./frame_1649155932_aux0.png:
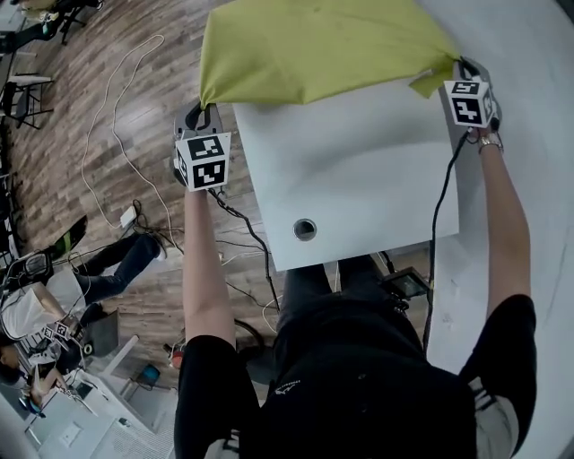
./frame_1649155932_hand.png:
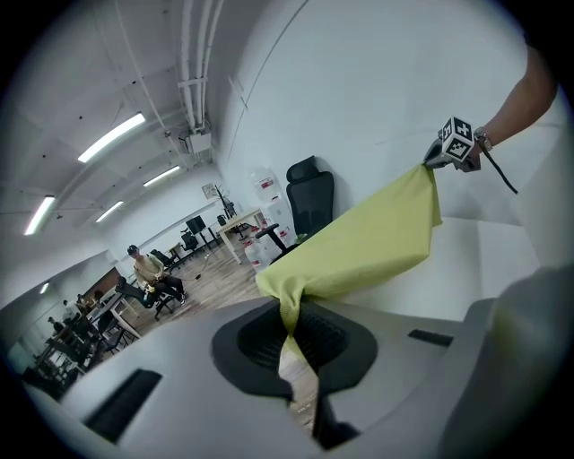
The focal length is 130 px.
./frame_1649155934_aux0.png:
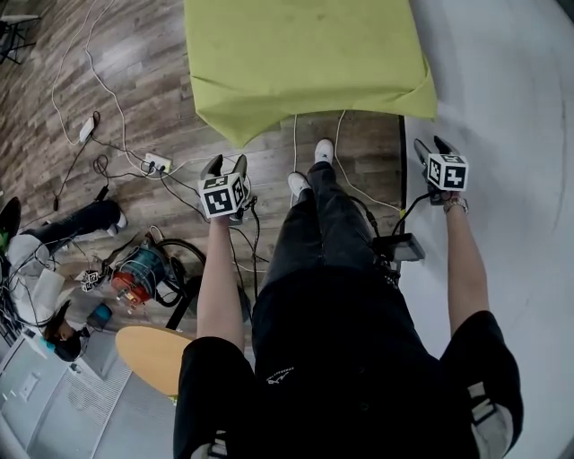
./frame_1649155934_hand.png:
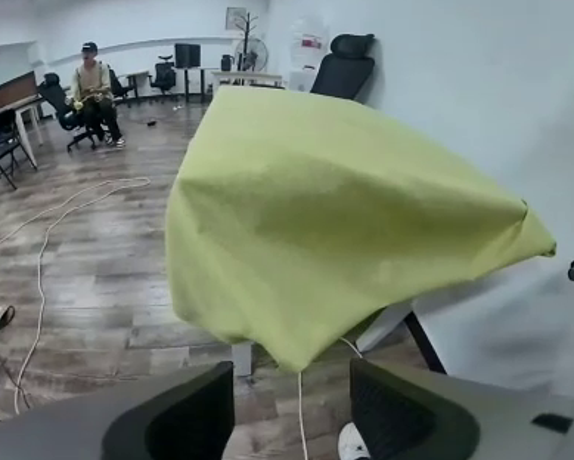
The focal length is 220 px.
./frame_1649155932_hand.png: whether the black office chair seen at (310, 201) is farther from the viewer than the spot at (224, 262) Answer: No.
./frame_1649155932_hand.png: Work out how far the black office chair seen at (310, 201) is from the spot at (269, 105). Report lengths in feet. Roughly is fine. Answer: ~3 feet.
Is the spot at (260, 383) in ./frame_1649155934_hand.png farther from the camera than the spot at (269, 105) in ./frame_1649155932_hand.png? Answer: No.
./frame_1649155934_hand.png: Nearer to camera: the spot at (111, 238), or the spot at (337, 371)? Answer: The spot at (337, 371).
